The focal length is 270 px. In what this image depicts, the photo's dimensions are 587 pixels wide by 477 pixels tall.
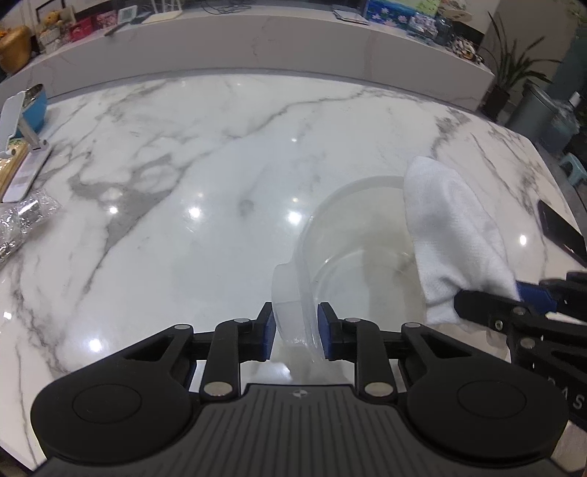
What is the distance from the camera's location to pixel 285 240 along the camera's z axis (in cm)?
25.2

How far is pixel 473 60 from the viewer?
3.555 feet

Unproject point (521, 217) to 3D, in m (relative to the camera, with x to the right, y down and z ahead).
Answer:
(0.345, -0.042, 0.321)

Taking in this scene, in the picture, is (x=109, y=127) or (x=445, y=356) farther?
(x=109, y=127)

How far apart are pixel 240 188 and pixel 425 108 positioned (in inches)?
14.83

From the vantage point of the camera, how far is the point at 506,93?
1.198 metres

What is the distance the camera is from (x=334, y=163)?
12.23 inches

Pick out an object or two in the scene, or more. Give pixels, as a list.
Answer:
- clear bowl (352,235)

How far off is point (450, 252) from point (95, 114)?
52.2 cm

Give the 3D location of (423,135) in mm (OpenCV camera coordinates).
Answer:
(195, -170, 372)

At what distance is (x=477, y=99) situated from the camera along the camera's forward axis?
126.7 cm

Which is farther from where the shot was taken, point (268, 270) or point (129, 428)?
point (268, 270)

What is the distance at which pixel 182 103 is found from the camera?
34.6cm

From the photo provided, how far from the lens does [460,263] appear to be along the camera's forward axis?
0.141m

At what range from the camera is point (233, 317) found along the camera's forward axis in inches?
8.35

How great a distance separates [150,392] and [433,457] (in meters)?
0.066

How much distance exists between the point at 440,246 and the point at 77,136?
491 mm

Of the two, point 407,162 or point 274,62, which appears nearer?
point 407,162
